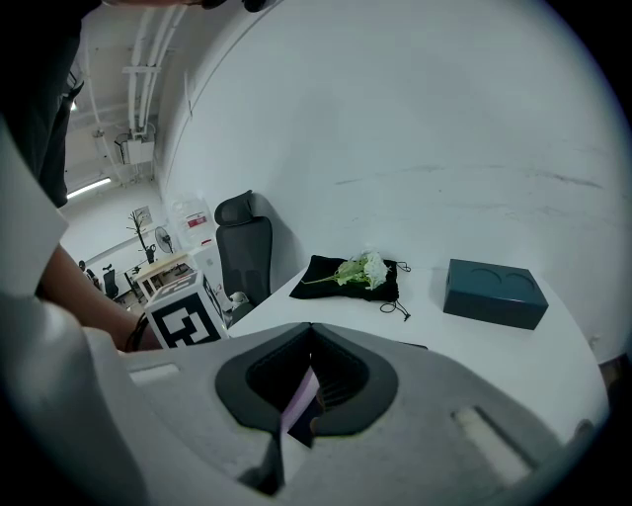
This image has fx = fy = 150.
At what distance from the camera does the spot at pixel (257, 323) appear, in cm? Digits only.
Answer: 37.6
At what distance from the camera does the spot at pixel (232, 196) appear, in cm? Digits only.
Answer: 88.2
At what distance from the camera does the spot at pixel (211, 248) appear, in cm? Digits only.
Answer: 121.9
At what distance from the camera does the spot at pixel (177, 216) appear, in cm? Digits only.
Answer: 105.0
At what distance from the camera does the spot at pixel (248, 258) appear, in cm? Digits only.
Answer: 77.9
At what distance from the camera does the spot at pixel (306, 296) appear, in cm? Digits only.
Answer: 44.3
